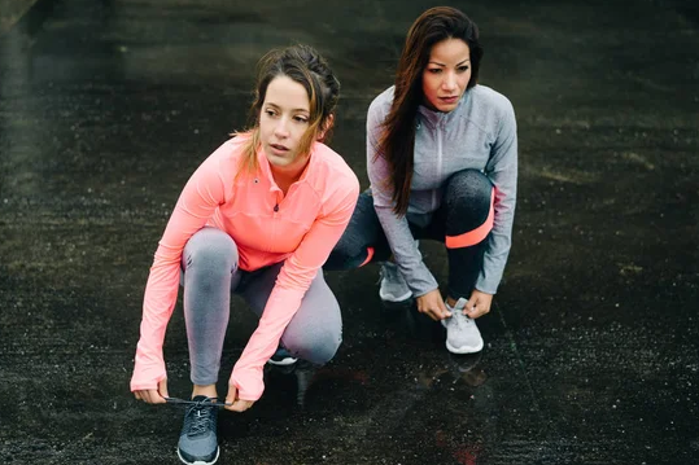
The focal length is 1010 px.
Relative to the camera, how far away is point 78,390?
3.12m

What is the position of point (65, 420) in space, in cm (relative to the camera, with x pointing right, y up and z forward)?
(-83, -55, 298)

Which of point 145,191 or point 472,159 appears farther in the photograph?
point 145,191

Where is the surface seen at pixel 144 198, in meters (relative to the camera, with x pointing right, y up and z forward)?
(-0.89, 0.15, 4.42)

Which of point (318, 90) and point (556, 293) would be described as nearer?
point (318, 90)

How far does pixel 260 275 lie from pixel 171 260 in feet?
1.14

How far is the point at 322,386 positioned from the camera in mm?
3202

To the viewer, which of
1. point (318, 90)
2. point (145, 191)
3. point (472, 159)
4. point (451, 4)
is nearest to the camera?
point (318, 90)

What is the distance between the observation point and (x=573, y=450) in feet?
9.58

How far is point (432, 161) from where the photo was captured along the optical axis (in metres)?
3.26

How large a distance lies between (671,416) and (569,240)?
1.21 m

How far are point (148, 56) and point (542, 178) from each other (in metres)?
2.78

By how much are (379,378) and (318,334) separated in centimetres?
38

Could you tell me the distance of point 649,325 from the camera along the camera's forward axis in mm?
3579

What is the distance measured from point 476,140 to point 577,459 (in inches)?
40.8

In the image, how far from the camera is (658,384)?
10.6 ft

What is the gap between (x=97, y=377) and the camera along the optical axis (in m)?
3.19

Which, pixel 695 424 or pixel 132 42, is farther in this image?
pixel 132 42

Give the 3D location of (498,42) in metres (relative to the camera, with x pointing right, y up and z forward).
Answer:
(0.99, 1.27, 6.72)

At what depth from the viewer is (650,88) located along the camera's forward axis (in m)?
5.89

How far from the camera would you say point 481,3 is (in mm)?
7652

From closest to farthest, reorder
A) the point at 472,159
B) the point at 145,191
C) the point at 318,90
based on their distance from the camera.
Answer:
the point at 318,90, the point at 472,159, the point at 145,191

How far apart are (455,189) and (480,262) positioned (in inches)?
11.0
